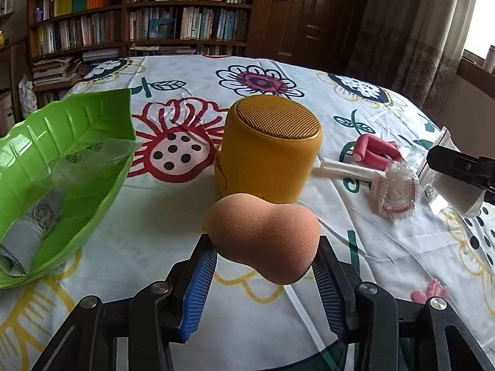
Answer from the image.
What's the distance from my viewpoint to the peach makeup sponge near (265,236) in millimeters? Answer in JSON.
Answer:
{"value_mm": 96}
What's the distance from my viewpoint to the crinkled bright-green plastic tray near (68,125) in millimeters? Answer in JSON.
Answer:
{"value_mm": 218}
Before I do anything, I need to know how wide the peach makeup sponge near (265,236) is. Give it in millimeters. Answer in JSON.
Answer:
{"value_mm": 29}
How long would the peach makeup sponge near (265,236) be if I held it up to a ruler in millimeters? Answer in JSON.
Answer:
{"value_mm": 50}
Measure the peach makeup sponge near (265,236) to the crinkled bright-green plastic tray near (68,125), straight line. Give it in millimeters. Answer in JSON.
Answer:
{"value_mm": 270}
